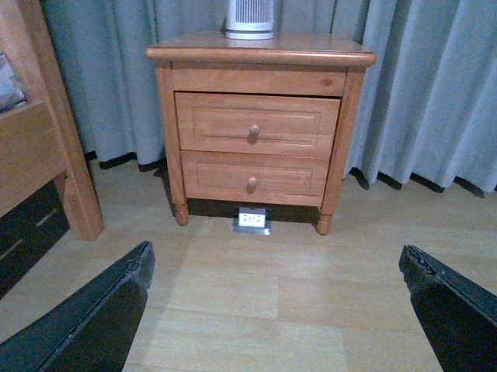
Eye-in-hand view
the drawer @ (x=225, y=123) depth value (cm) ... 72.5
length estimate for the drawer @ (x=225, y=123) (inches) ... 14.3
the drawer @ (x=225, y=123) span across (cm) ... 13.6
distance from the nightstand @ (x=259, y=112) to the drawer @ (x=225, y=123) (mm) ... 84
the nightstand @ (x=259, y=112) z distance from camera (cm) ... 70.6
